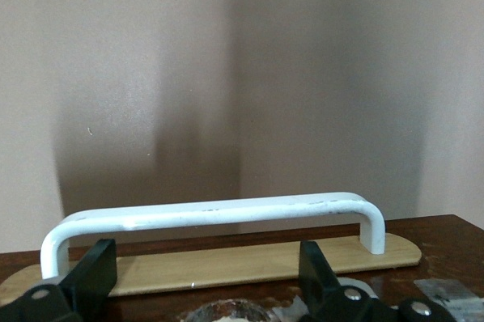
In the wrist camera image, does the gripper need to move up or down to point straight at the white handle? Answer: up
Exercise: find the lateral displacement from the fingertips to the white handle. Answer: right 5.3 cm
